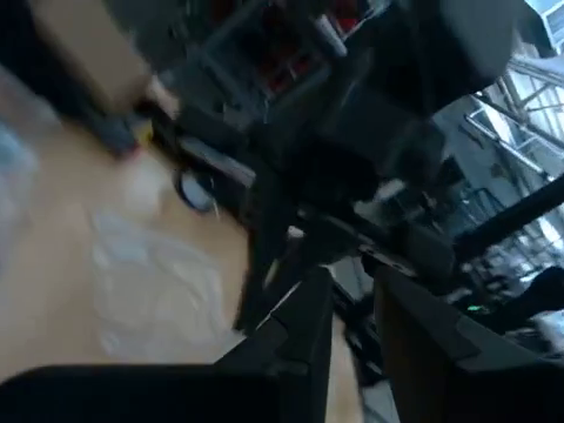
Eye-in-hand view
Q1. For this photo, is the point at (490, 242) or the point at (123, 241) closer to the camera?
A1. the point at (123, 241)

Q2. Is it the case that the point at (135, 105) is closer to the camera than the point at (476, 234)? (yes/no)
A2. yes

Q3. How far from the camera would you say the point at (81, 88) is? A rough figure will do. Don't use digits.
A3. seventeen inches

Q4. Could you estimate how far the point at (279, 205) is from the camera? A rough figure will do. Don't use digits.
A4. eight inches

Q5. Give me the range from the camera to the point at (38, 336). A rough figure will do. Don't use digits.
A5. eleven inches

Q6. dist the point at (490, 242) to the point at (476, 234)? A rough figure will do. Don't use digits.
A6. one inch

